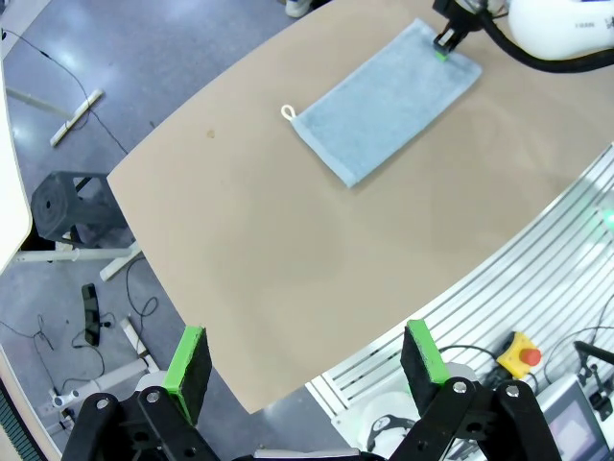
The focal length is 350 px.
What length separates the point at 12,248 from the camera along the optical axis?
2.481 feet

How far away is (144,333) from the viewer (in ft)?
5.385

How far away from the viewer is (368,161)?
0.602 metres

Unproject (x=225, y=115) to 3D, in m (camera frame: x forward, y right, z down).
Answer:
(0.650, -0.158, -0.240)

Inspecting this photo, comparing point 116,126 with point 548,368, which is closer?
point 548,368

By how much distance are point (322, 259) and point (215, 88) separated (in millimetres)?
409

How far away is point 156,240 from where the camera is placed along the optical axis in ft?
2.180

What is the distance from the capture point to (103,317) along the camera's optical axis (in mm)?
1689

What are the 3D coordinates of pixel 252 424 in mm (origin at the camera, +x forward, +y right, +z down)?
(1560, -265, 934)

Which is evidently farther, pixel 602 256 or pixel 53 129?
pixel 53 129

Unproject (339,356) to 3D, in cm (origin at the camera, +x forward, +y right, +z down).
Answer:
(59.8, 6.0, 21.4)

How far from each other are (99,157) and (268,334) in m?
1.703

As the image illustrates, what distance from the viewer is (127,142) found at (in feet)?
5.572

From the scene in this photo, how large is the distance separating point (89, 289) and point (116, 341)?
327mm

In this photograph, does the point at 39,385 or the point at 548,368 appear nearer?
the point at 548,368

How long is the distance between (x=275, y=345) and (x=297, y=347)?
0.135 feet

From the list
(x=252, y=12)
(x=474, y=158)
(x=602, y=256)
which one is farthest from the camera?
(x=252, y=12)

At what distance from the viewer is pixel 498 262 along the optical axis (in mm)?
686

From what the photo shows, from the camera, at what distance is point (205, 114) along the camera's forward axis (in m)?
0.658

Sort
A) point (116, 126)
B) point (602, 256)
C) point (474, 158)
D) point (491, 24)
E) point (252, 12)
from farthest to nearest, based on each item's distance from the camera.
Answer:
point (116, 126), point (252, 12), point (602, 256), point (474, 158), point (491, 24)

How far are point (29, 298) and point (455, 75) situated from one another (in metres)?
2.602

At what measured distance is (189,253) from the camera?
651mm

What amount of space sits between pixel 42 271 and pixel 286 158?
6.761 feet
